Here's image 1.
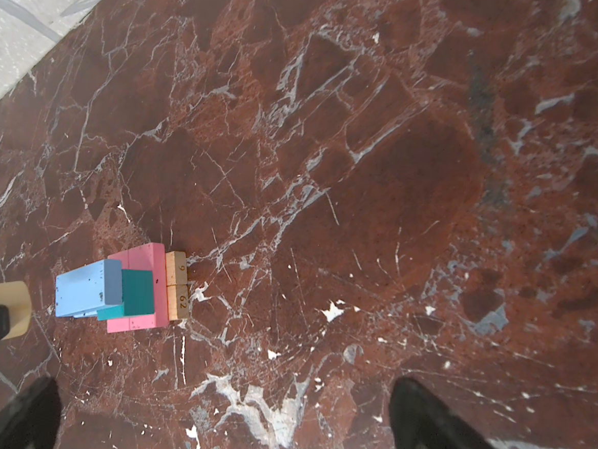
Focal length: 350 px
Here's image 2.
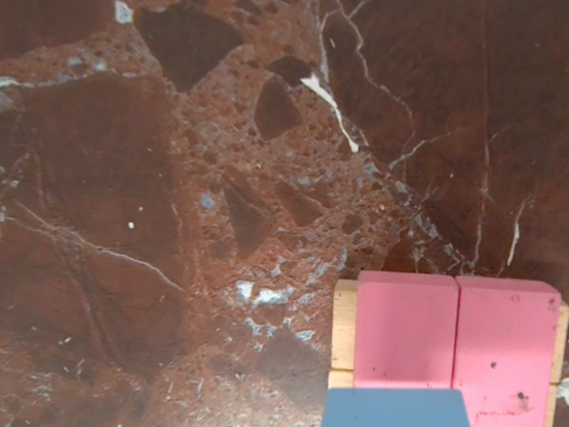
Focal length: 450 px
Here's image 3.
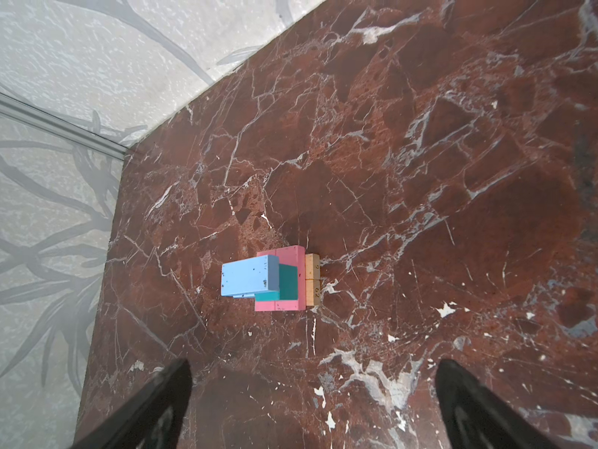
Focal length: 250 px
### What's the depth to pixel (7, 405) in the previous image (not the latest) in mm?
185

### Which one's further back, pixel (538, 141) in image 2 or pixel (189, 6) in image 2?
pixel (189, 6) in image 2

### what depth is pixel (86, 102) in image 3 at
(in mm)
590

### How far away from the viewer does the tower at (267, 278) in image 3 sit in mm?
213

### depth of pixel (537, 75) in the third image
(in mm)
193

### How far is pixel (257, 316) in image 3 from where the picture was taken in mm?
309

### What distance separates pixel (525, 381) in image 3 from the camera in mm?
161

